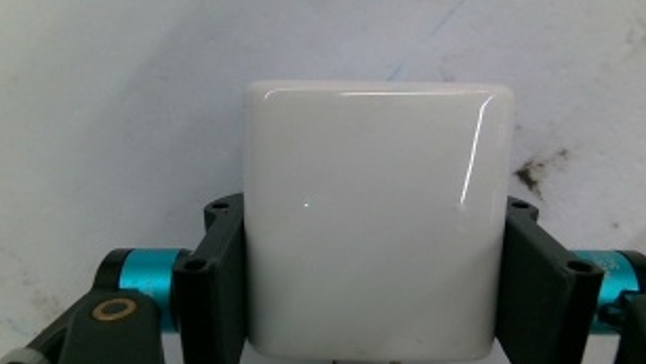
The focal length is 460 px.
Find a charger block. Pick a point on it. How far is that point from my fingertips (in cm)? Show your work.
Where the fingertips would meet: pixel (363, 253), depth ≈ 11.4 cm
Charger block: pixel (375, 188), depth ≈ 7.0 cm
Ahead = object depth − fingertip depth = 7.0 − 11.4 = -4.4 cm
Right of the fingertips ≈ -0.2 cm
Down from the fingertips ≈ -1.3 cm
Distance = √(ahead² + right² + down²) = √((-4.4)² + (-0.2)² + (-1.3)²) = 4.6 cm
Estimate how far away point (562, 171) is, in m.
0.109
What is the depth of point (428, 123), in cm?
6.8
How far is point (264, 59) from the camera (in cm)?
10.4
